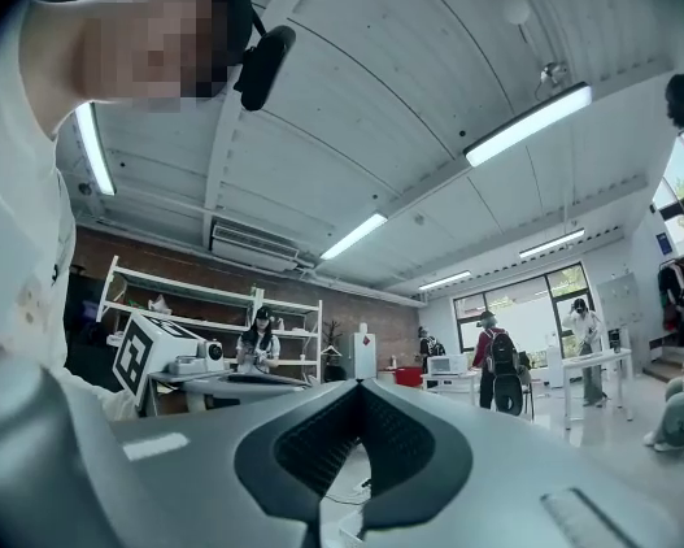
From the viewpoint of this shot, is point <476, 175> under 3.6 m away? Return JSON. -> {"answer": true}
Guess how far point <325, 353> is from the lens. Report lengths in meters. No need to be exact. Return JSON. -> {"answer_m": 3.27}
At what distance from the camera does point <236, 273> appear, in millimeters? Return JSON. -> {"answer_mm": 3239}
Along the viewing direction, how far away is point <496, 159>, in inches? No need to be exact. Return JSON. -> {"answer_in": 60}
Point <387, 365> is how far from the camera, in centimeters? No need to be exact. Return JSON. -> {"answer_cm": 447}
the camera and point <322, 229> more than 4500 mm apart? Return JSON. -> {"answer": false}
